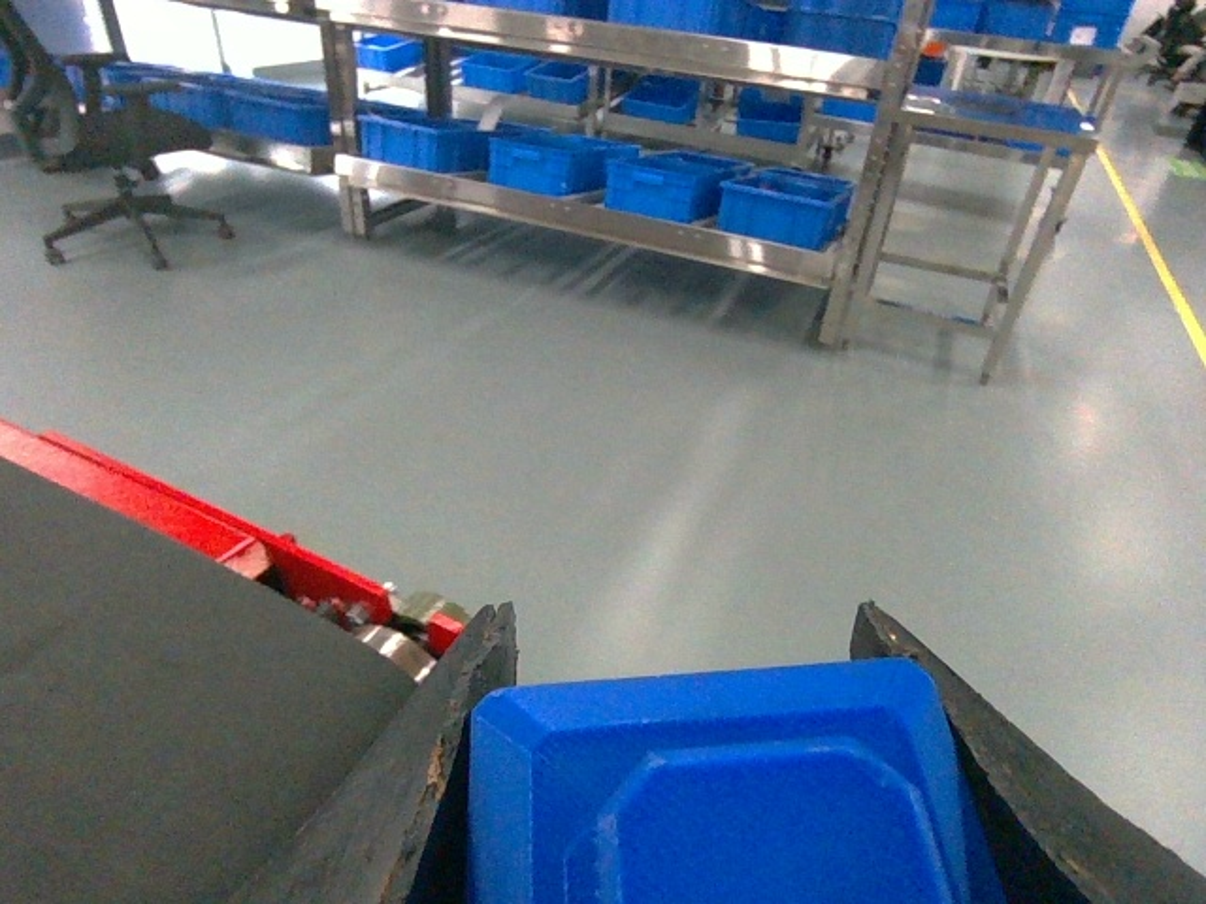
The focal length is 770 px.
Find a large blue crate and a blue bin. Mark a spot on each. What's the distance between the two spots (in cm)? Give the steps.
Large blue crate: pixel (668, 187), depth ≈ 247.7 cm
Blue bin: pixel (798, 208), depth ≈ 233.1 cm
Difference in the image plane ≈ 40.6 cm
Depth difference = 247.7 - 233.1 = 14.6 cm
Distance = sqrt(difference in the image plane^2 + depth difference^2) = sqrt(40.6^2 + 14.6^2) = 43.1 cm
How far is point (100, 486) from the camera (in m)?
0.53
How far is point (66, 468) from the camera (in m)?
0.54
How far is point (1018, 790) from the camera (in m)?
0.07
